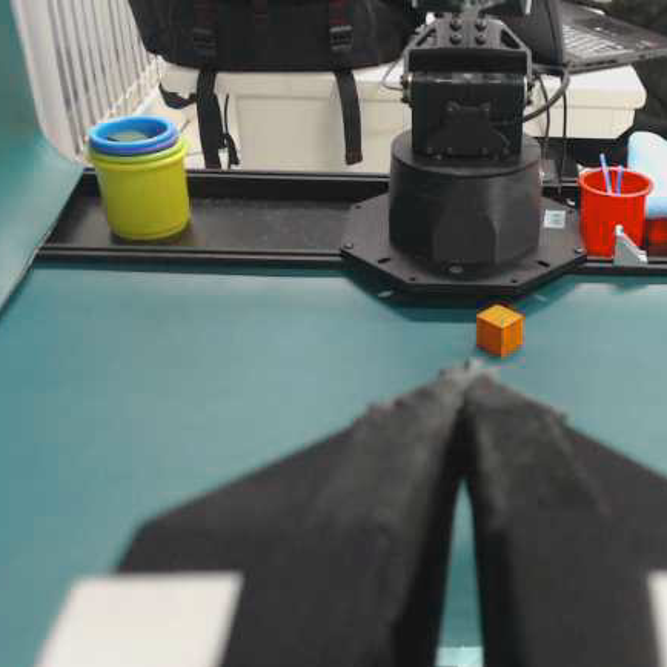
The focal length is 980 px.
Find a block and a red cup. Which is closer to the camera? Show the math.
Block: at (500, 329), depth ≈ 68.5 cm
Red cup: at (615, 209), depth ≈ 79.7 cm
Compare the depths: 68.5 < 79.7
Answer: block
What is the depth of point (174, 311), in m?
0.751
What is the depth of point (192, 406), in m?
0.636
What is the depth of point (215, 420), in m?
0.624
